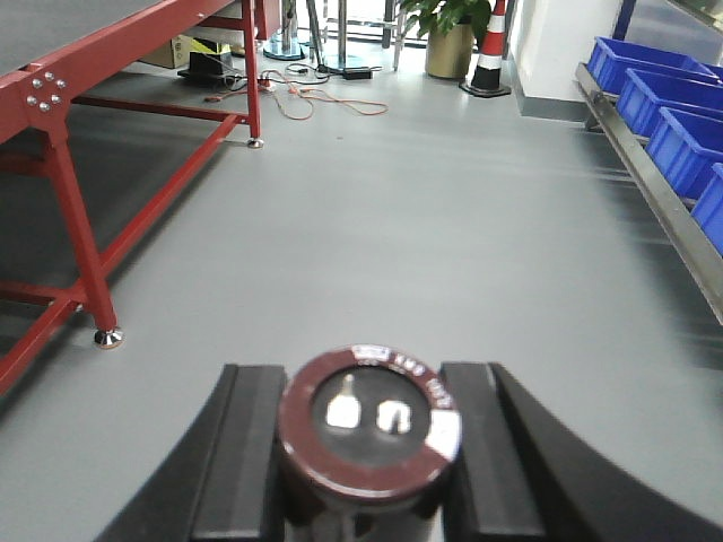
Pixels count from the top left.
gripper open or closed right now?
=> Closed on a part.
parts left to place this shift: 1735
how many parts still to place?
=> 1735 parts
Given pixel [188, 408] and the cylindrical capacitor located at [369, 424], return the one farther from the camera.
=> Pixel [188, 408] is further.
Let me know the depth of pixel [444, 131]. Use feet.
=> 9.2 feet, roughly.
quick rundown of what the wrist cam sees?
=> The gripper is holding a dark cylindrical part with two metal terminals on top, over a grey floor. There's a red-framed table on the left and a row of blue bins along the right. A plant pot, a striped cone and some cables are at the back.
Pick the farther one: pixel [229, 283] or pixel [107, 317].
=> Pixel [229, 283] lies farther out.
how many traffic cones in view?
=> There is one traffic cone.
